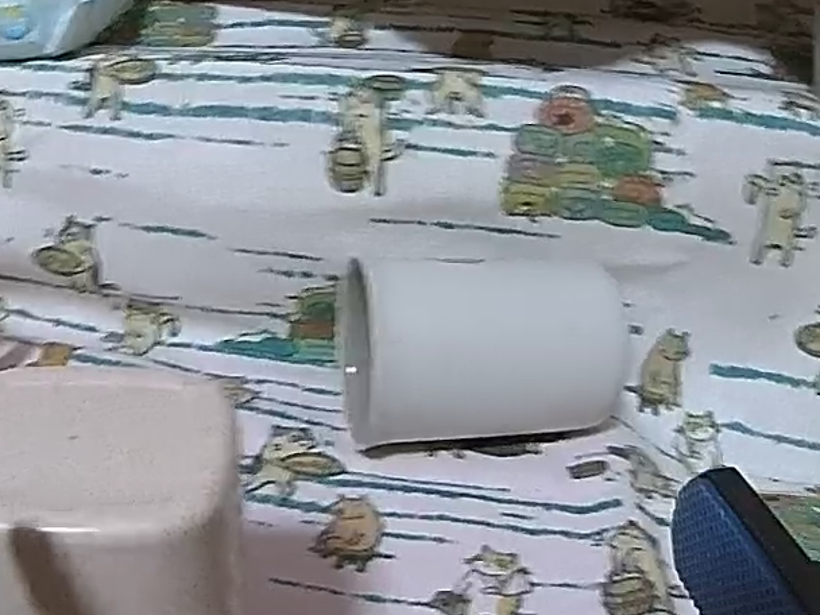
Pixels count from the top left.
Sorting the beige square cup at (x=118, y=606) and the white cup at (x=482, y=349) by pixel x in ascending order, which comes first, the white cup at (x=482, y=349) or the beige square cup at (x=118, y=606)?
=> the beige square cup
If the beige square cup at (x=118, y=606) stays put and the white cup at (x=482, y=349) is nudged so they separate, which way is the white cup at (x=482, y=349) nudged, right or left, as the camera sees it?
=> right
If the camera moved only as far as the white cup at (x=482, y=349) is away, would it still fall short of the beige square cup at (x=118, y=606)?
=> no
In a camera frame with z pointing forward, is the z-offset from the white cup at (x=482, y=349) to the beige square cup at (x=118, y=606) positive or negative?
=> negative
